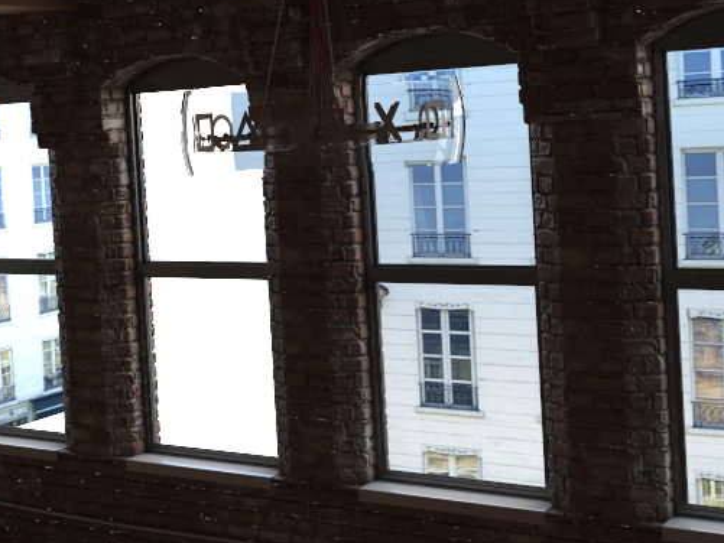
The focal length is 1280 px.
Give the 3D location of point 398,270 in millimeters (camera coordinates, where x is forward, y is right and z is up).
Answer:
(6182, 172, 7)

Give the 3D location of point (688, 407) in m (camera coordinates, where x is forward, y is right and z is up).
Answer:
(5.56, 1.38, -0.57)

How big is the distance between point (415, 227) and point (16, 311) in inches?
108

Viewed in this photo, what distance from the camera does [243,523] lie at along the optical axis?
6660mm

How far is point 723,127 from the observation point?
5348mm

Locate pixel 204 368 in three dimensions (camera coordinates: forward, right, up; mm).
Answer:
(6878, -842, -517)

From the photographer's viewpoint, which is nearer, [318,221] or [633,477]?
[633,477]

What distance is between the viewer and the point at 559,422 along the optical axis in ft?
18.8

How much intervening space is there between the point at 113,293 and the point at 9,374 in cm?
112

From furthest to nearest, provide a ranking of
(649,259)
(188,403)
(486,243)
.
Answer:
(188,403)
(486,243)
(649,259)

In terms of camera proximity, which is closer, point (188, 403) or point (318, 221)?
point (318, 221)

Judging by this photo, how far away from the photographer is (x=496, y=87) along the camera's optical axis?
584 cm

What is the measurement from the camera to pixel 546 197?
18.4 feet

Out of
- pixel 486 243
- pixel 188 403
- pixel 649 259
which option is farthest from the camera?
pixel 188 403

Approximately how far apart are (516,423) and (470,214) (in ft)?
3.21

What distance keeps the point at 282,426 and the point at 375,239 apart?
3.50 ft

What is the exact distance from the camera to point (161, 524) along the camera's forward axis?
22.8ft

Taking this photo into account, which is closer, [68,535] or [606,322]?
[606,322]

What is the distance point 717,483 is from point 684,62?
5.81 ft

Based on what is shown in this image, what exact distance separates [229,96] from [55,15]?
366cm

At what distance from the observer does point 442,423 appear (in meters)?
6.18

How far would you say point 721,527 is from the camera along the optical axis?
17.9 ft

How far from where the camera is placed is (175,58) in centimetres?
665
